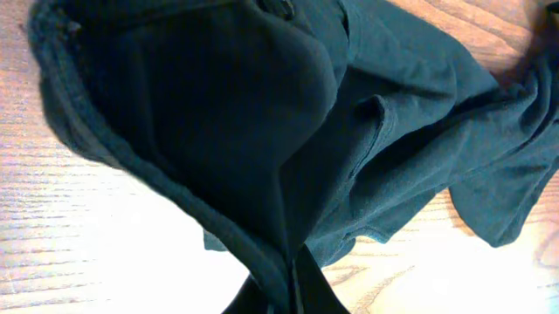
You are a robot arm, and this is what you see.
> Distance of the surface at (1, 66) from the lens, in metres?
It's about 0.130 metres away.
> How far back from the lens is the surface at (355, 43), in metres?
I'd say 0.190 metres.
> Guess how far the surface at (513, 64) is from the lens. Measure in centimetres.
I'd say 26.1 centimetres.
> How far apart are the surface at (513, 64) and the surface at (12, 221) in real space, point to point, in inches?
Somewhere around 15.3 inches.
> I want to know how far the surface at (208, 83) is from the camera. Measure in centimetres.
It's roughly 16.2 centimetres from the lens.
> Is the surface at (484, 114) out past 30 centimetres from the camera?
Nope
